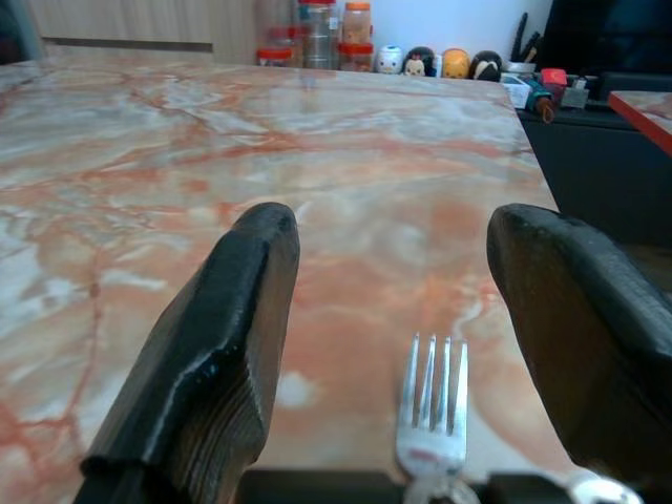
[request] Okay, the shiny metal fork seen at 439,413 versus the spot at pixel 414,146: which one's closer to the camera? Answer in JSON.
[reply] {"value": "shiny metal fork seen at 439,413"}
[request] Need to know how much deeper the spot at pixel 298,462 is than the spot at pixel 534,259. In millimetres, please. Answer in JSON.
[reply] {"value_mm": 59}
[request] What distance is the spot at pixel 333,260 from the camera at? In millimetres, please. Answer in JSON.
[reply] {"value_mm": 235}
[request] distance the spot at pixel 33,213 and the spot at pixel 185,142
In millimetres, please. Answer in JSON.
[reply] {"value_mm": 160}
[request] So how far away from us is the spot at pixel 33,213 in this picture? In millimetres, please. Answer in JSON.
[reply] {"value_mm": 279}
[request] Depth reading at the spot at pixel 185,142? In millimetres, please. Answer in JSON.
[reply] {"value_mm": 407}
